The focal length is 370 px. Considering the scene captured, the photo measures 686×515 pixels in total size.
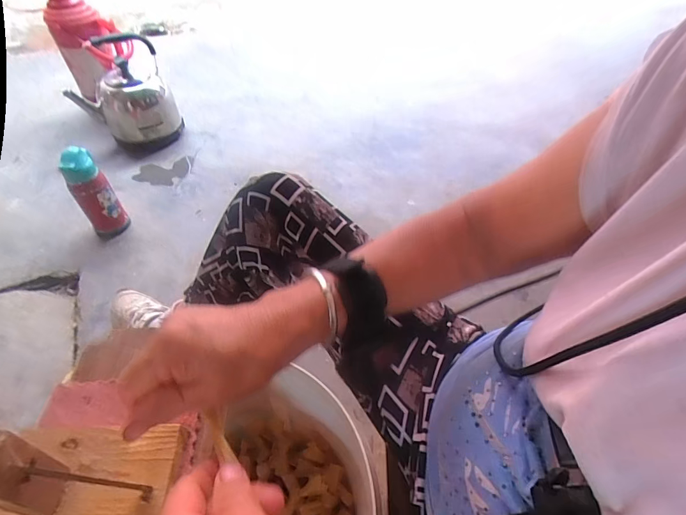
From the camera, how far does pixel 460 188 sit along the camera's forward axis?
3.592 feet

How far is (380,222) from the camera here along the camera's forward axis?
40.79 inches

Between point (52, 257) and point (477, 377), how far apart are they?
3.343 ft

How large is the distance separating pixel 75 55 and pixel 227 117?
0.47 m

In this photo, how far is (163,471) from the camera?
30.6 cm

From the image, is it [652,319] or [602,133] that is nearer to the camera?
[652,319]

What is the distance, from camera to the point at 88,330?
787 millimetres

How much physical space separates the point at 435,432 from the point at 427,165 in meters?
0.99

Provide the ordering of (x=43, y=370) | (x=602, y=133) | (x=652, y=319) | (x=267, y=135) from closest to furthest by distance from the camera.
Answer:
(x=652, y=319), (x=602, y=133), (x=43, y=370), (x=267, y=135)

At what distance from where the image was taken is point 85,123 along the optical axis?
1319 mm

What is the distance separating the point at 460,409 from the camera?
301 millimetres

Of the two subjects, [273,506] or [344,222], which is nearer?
[273,506]

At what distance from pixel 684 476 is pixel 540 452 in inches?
3.41

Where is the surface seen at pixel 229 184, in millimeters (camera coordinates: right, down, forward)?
(-325, -208, 1066)

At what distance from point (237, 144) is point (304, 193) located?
2.804 ft

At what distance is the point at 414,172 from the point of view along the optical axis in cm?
115.8

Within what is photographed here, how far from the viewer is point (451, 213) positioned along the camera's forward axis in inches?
12.73

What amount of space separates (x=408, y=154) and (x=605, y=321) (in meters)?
1.09

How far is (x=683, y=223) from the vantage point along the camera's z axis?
18.1 centimetres

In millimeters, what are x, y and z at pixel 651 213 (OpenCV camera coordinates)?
(159, -23, 192)

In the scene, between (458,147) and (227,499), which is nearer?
(227,499)

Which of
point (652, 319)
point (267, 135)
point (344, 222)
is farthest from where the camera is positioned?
point (267, 135)

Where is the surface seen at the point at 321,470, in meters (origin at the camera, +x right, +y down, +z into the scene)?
(-0.028, 0.278, 0.486)
